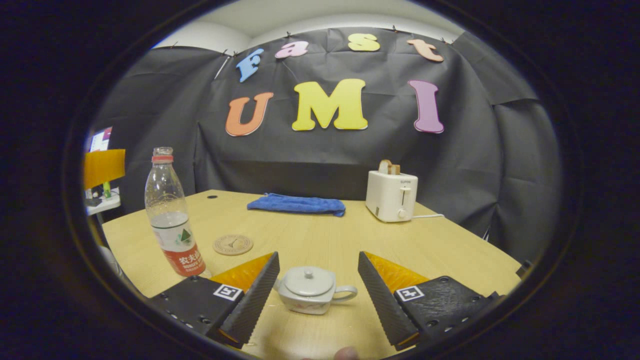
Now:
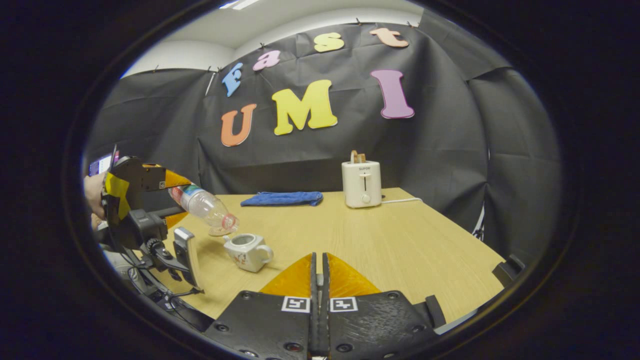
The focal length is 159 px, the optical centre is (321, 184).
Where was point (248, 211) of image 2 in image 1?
[258, 217]
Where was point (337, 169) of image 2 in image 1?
[361, 177]
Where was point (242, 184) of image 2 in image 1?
[244, 181]
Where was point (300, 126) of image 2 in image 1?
[324, 124]
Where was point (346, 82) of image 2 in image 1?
[378, 86]
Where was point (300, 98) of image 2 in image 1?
[328, 93]
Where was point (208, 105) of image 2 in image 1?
[216, 88]
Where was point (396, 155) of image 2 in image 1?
[418, 169]
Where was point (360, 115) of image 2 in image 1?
[392, 123]
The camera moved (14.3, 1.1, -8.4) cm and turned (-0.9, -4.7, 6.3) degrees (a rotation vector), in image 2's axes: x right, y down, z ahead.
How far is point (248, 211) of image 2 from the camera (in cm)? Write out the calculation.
In image 1: (258, 217)
Lens distortion: too large to triangulate
Depth ≈ 58.6 cm
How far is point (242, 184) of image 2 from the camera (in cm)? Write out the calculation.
In image 1: (244, 181)
Lens distortion: too large to triangulate
Depth ≈ 91.8 cm
